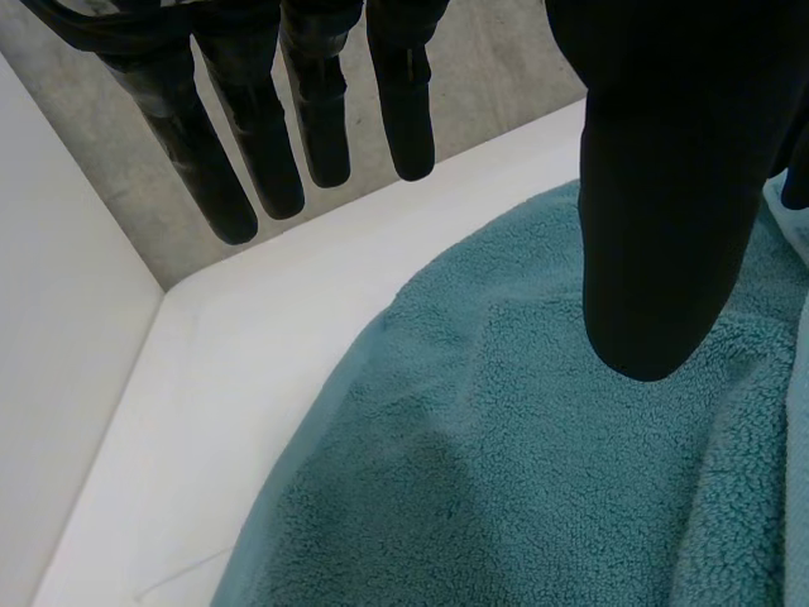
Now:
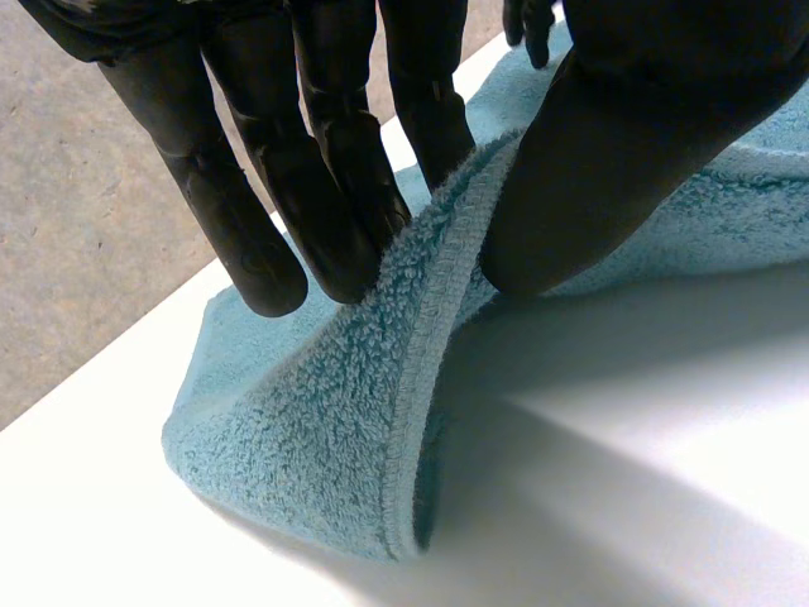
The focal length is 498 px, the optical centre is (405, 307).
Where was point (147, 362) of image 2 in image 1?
[381, 230]
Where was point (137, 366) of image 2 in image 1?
[371, 231]
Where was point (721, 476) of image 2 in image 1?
out of view
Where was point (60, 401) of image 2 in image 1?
[298, 240]
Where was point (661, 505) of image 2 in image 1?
out of view
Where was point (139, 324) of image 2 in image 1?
[367, 198]
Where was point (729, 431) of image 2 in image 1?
out of view
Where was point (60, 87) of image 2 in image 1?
out of view
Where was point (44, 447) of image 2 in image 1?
[291, 270]
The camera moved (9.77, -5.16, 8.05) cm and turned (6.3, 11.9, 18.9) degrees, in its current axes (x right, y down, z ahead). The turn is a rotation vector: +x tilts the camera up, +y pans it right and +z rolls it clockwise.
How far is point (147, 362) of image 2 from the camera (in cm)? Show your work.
Match in image 1: (381, 230)
Lens distortion: small
Without the rotation = (381, 230) rotated by (-6.3, -11.9, -18.9) degrees = (262, 312)
Parallax in x = 262 - 147 = 115 px
Pixels from centre = 262 - 405 = -143 px
Depth = (focal length · move right - pixels from centre · move ahead) / parallax = (498 · 9.77 - (-143) · 8.05) / 115 = (4865.46 - (-1151.15)) / 115 = 6016.61 / 115 = 52.3 cm
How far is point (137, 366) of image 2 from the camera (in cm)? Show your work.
Match in image 1: (371, 231)
Lens distortion: small
Without the rotation = (371, 231) rotated by (-6.3, -11.9, -18.9) degrees = (252, 316)
Parallax in x = 252 - 137 = 115 px
Pixels from centre = 252 - 405 = -153 px
Depth = (focal length · move right - pixels from centre · move ahead) / parallax = (498 · 9.77 - (-153) · 8.05) / 115 = (4865.46 - (-1231.65)) / 115 = 6097.11 / 115 = 53.0 cm
